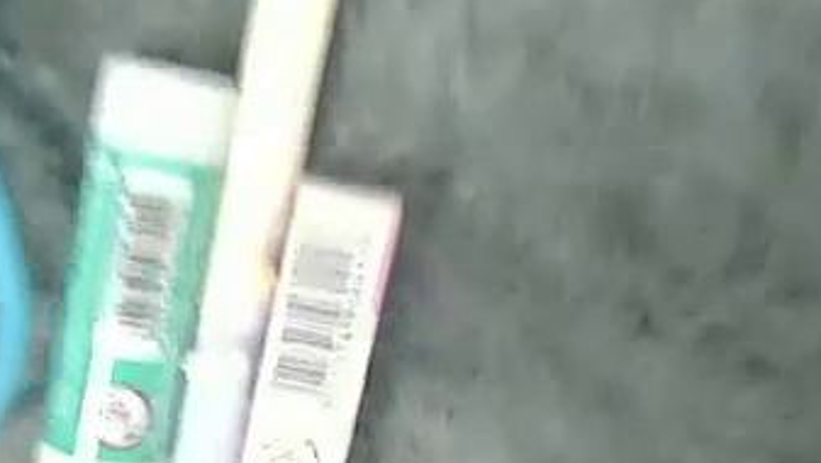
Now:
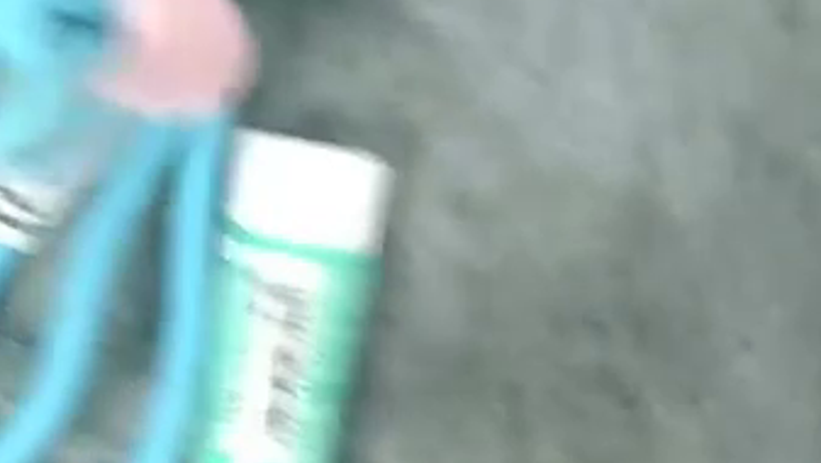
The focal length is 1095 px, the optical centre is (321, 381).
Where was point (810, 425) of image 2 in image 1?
[611, 299]
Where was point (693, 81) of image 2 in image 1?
out of view
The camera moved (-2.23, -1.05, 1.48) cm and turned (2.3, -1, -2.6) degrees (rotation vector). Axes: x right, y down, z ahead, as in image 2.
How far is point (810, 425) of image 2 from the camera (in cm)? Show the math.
Match in image 1: (611, 299)
Lens distortion: small
With the camera's turn undone = (611, 299) rotated by (-2.3, 1, 2.6) degrees = (633, 356)
Shift in x = 633 - 810 = -177 px
Pixels from centre = 633 - 321 = 312 px
Depth = (focal length * move right - pixels from centre * move ahead) / shift = (1095 * (-2.23) - 312 * 1.48) / (-177) = (-2441.85 - 461.76) / (-177) = -2903.61 / (-177) = 16.4 cm
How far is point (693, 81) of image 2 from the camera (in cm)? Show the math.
Match in image 1: out of view, so can't triangulate
Depth: about 15.5 cm
